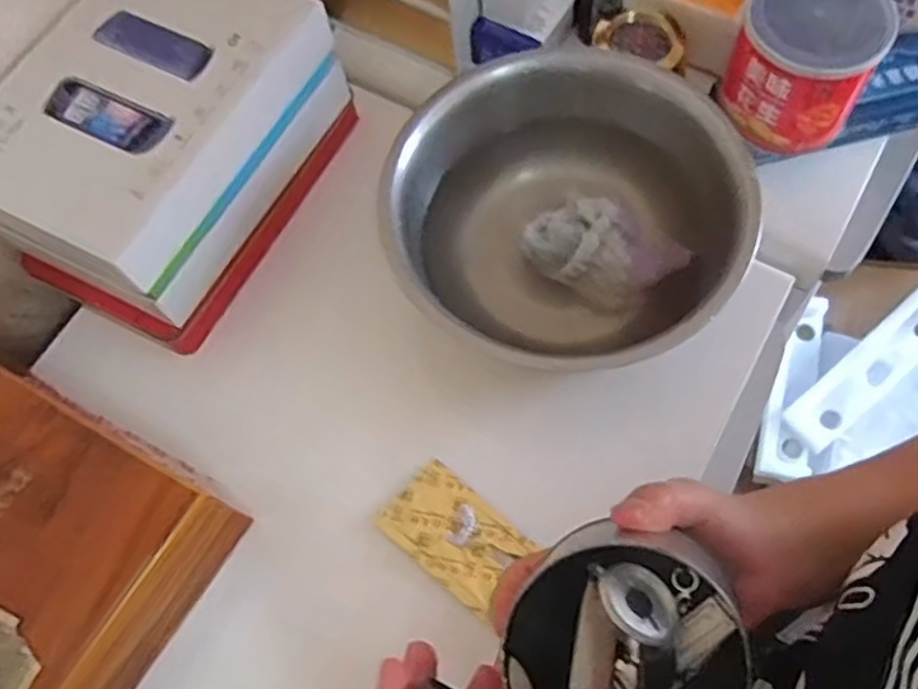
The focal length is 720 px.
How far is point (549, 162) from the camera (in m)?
0.394
